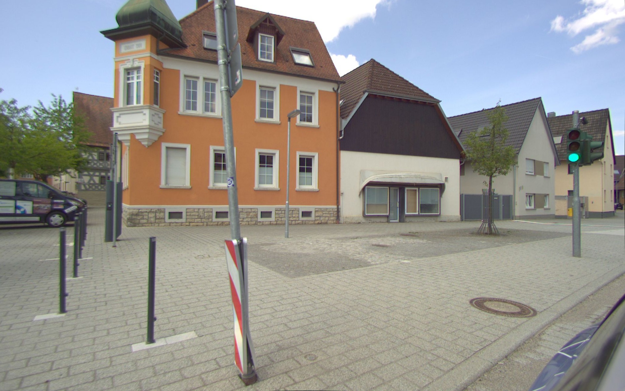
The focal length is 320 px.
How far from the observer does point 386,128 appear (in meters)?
19.0

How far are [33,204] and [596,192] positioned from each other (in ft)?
136

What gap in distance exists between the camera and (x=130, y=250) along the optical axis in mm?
8334

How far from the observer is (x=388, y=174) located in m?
18.4

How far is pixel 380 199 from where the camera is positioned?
61.1 ft

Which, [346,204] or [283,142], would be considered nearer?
[283,142]

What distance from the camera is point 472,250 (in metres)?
8.52

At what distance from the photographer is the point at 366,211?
18.2 m

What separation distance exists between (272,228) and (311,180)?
4.54 meters

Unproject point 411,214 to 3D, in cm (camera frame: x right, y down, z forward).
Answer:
(622, 129, 1939)

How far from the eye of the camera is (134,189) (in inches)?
566

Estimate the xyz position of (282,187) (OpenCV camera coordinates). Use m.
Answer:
(-1.33, -0.21, 16.79)

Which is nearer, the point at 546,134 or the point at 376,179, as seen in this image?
the point at 376,179

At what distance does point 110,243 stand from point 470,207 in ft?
68.7

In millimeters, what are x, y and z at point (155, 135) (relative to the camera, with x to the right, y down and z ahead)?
(-6890, -2422, 14541)

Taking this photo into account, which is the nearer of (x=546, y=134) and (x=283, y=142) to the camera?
(x=283, y=142)

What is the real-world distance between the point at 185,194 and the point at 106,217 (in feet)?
17.7

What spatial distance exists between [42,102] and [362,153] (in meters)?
32.3

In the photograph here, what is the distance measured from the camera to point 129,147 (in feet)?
47.3

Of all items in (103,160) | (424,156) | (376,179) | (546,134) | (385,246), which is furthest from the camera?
(103,160)

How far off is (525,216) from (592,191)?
12.9 m

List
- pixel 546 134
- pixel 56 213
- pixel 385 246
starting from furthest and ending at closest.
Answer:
pixel 546 134 → pixel 56 213 → pixel 385 246

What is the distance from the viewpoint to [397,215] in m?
19.7
